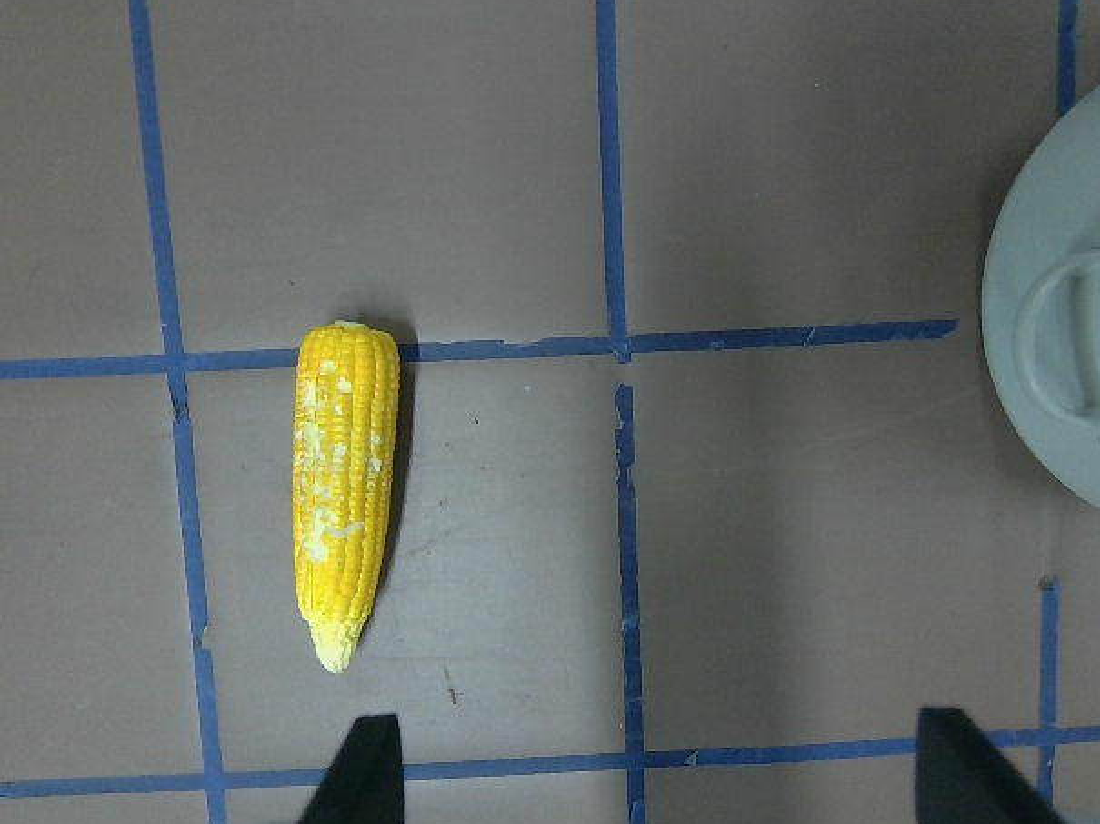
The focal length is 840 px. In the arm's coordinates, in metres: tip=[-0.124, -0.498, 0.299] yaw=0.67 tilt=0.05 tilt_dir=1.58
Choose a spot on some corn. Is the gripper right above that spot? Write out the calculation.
Corn: pixel (350, 362)
Going straight down, the gripper lands at: (595, 494)
Offset right in the image ≈ -0.119 m
Offset up in the image ≈ 0.074 m
Image right, in the arm's axes = (cos(yaw), sin(yaw)) = (cos(0.67), sin(0.67)) = (0.784, 0.621)
Image up, in the arm's axes = (-sin(yaw), cos(yaw)) = (-0.621, 0.784)
Move = offset right * image right + offset up * image up = -0.119 * (0.784, 0.621) + 0.074 * (-0.621, 0.784) = (-0.139, -0.016) m
New position = tip + move = (-0.124, -0.498) + (-0.139, -0.016) = (-0.263, -0.514) m
Distance to move = sqrt((-0.139)^2 + (-0.016)^2) = 0.140 m
Lined up (within 0.02 m)? 0.140 >= 0.02, so no
